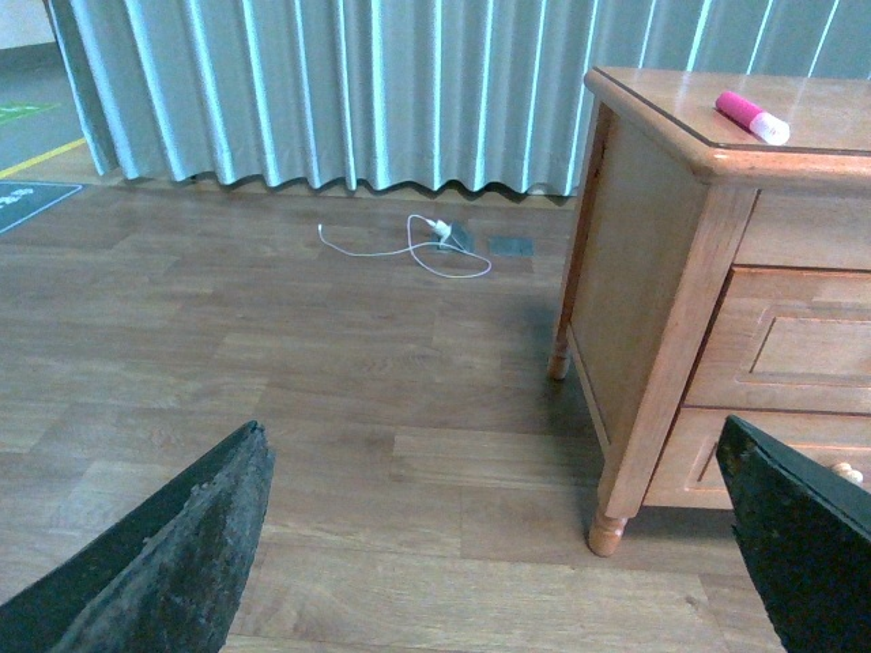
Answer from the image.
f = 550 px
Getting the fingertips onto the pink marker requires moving 0.24 meters to the right, 0.00 meters up and 0.37 meters forward.
